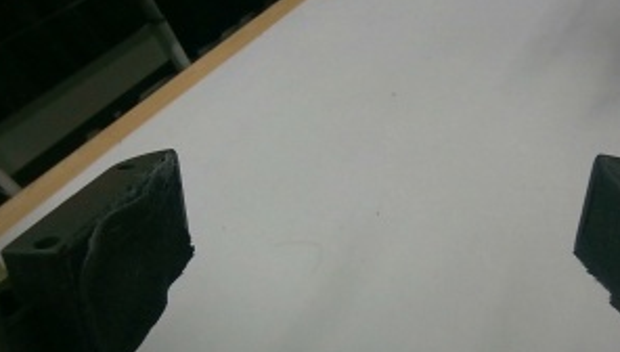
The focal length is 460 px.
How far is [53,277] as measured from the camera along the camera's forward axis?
6.5cm

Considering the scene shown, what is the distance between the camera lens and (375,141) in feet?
1.01

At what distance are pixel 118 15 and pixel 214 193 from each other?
64.75 inches

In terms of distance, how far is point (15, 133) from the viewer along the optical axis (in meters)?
1.55

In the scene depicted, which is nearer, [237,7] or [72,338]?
[72,338]

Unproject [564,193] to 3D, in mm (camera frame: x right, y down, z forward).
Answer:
(130, 9, 220)

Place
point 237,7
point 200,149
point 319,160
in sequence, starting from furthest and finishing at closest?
point 237,7
point 200,149
point 319,160

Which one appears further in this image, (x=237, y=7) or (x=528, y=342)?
(x=237, y=7)

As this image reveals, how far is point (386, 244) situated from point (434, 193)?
1.68 inches

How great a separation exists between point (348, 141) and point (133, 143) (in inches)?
8.69

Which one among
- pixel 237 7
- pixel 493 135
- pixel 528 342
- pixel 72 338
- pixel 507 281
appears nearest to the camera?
pixel 72 338

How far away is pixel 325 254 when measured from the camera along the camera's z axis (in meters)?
0.25

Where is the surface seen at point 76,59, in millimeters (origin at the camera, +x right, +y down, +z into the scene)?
(-802, -401, 1659)

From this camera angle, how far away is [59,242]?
66 mm

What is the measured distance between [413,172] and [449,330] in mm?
108

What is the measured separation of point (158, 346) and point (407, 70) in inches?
10.66

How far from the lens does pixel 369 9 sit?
0.50m

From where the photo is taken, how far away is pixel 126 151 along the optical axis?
0.43 metres

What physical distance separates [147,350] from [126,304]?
0.604ft

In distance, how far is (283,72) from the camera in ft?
1.46

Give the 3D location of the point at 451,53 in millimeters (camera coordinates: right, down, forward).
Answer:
(116, -100, 367)

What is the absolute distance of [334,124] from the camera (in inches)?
13.52

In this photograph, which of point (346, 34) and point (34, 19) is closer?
point (346, 34)
